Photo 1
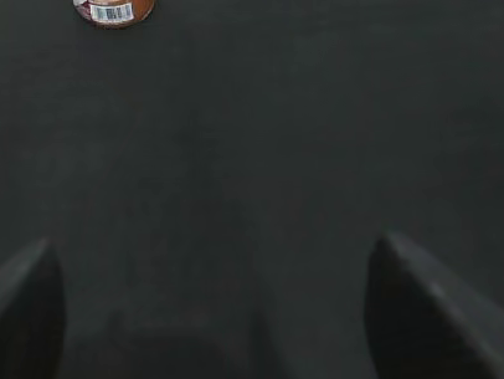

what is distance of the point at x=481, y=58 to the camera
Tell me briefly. 362 mm, roughly.
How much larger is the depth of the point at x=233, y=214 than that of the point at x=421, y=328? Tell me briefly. It's 210 mm deeper.
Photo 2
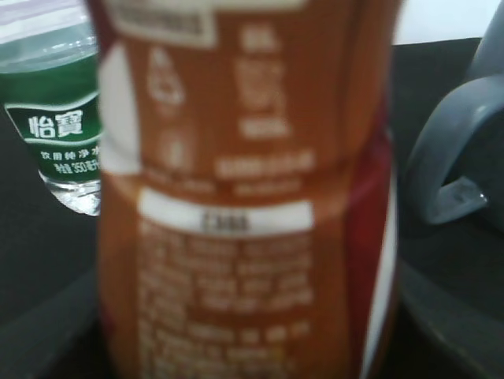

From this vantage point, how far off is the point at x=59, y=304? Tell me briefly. Roughly 72 mm from the viewpoint.
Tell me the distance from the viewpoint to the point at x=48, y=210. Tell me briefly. I'd estimate 170 mm.
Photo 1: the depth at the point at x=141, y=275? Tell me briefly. Its depth is about 284 mm.
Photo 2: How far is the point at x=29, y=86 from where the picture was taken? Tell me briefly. It's 135 mm away.
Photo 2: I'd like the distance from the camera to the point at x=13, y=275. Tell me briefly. That's 145 mm.
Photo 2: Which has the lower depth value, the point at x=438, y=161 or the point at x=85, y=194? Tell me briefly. Pretty sure it's the point at x=438, y=161.
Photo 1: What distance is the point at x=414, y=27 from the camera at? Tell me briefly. It's roughly 375 mm from the lens.
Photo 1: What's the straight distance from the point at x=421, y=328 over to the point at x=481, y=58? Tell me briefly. About 306 mm apart.
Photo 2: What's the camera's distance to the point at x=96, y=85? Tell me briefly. Maybe 141 mm.
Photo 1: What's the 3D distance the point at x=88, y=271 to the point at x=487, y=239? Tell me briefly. About 189 mm.
